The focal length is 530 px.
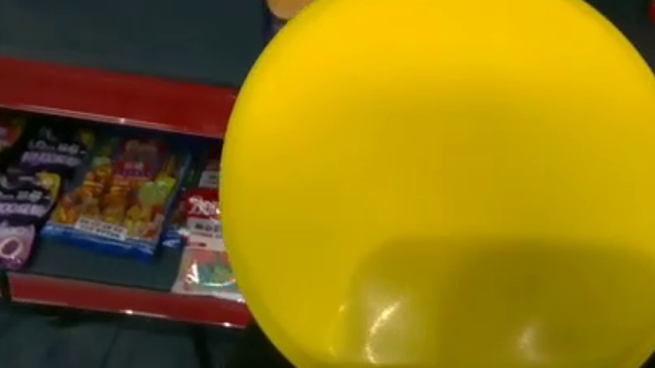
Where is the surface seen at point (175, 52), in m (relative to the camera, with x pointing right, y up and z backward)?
(-0.120, 0.105, -0.447)

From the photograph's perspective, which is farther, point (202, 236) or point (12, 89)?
point (202, 236)

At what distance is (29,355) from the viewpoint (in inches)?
43.64

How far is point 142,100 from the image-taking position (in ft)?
1.431

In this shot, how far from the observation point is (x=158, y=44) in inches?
17.84

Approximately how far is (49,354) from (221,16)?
912 millimetres

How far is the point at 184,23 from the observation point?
1.556ft

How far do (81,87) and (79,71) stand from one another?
13mm

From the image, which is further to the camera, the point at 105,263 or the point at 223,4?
the point at 105,263

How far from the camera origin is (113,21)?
0.472 metres

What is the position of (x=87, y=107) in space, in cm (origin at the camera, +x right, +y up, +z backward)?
(-18.6, 6.0, -44.6)

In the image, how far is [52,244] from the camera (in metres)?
0.800

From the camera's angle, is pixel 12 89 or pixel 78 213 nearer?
pixel 12 89

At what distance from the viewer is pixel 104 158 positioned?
0.851 metres

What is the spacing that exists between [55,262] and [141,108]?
17.67 inches

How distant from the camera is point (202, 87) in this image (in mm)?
426

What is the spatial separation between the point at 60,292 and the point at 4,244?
0.101 m

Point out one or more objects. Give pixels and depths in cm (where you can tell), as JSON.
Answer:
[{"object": "shelf", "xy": [52, 86], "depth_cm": 44.3}, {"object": "yellow-lidded can", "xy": [458, 188]}]
